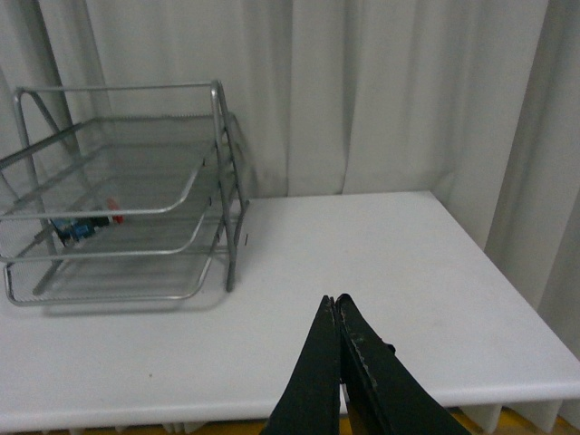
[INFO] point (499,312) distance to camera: 46.4 cm
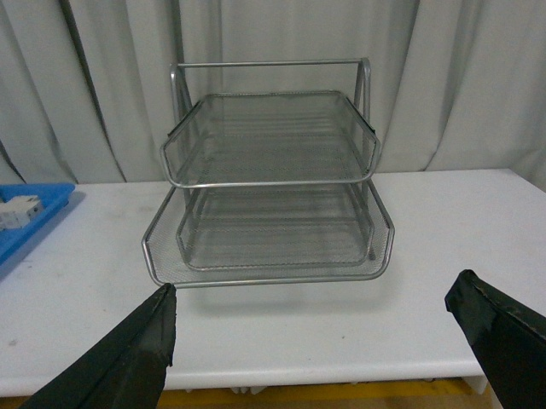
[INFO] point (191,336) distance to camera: 40.3 cm
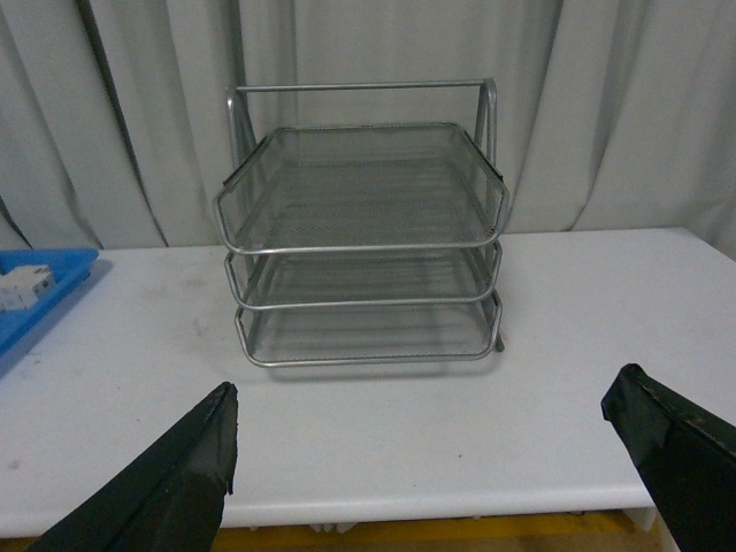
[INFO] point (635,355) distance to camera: 50.1 cm
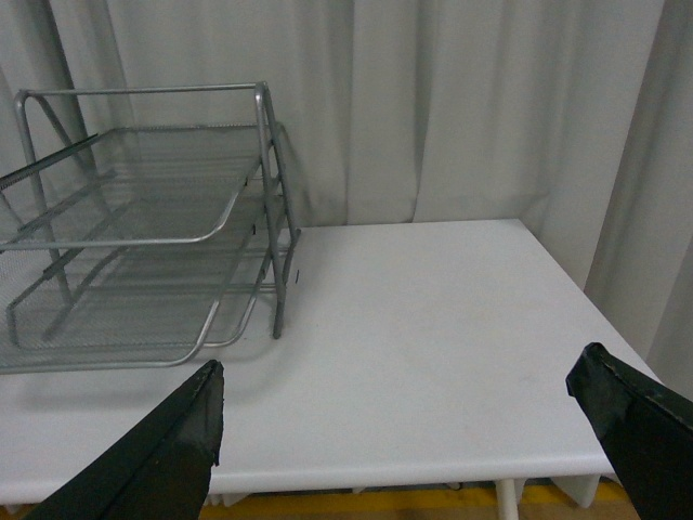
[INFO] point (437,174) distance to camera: 70.6 cm
